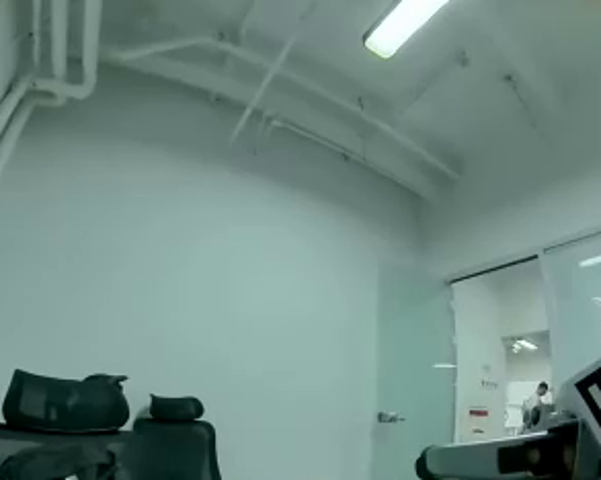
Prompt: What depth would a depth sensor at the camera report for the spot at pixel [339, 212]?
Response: approximately 3.14 meters

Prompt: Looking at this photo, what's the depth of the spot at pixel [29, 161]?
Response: approximately 1.65 meters

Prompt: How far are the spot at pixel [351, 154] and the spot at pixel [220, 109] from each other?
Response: approximately 1.31 meters

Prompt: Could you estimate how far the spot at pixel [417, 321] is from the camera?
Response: approximately 2.99 meters

